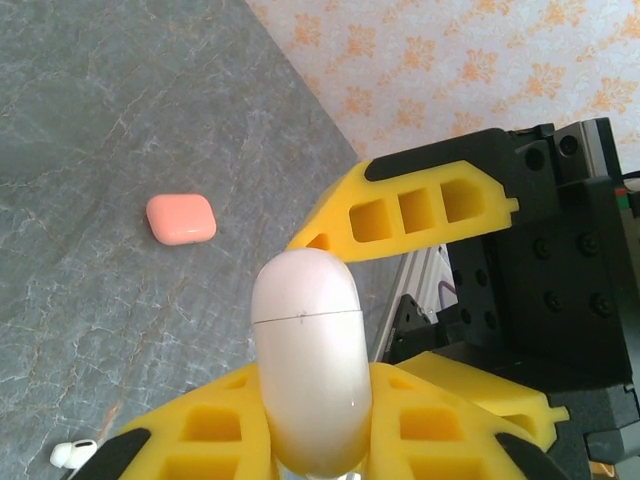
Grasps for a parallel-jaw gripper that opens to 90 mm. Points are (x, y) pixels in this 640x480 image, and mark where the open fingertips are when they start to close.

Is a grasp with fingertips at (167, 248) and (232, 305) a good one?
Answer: No

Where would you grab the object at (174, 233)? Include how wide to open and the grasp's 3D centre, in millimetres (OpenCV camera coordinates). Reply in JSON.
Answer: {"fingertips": [[167, 190], [187, 258]], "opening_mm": 65, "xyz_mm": [-121, -15, 344]}

